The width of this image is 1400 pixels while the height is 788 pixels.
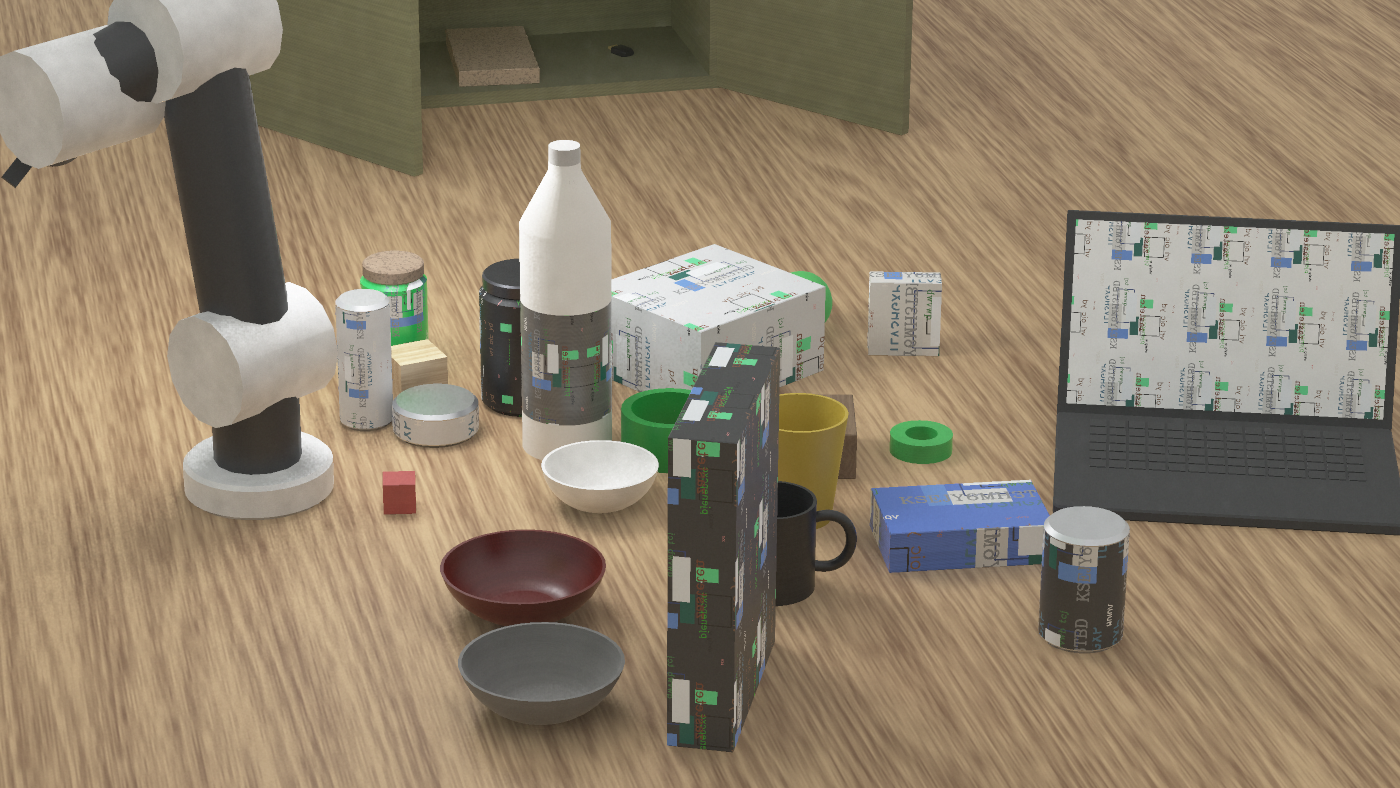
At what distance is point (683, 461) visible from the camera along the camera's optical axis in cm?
269.1

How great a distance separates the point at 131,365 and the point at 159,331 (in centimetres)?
9.2

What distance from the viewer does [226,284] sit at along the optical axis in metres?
3.12

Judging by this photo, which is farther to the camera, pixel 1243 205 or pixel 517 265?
pixel 1243 205

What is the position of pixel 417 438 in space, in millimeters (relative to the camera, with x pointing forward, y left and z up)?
(3325, 276, -43)

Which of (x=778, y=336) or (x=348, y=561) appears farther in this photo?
(x=778, y=336)

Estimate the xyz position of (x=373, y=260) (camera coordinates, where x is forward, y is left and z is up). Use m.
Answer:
(3.454, 0.332, 0.136)

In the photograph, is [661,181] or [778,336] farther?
[661,181]

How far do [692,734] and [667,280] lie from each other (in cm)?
79.9

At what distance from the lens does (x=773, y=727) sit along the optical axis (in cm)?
282.8

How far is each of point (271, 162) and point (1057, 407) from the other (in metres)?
1.14

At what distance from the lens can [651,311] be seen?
3.41m

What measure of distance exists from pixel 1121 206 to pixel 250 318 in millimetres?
1231

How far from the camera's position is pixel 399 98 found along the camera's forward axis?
399.9cm

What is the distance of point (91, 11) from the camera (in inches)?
181.67

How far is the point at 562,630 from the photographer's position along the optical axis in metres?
2.90

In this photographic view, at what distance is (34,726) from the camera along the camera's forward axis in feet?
9.25
